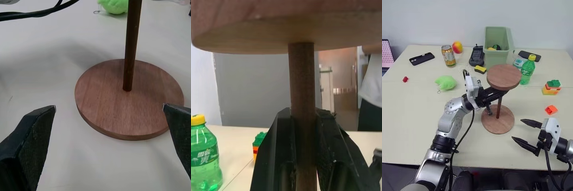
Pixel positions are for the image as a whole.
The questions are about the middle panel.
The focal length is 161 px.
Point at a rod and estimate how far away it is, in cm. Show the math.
Location: (301, 81)
Edge pixels: (293, 119), (315, 118)
Size in pixels = √((315 − 293)² + (119 − 118)²) = 22 px
Real size ≈ 1.0 cm
Distance from the camera = focal length × real size ÷ size in pixels = 161 × 1.0 ÷ 22 = 7.3 cm
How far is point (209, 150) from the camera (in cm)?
30.0
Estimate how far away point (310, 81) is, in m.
0.075
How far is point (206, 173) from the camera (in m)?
0.303
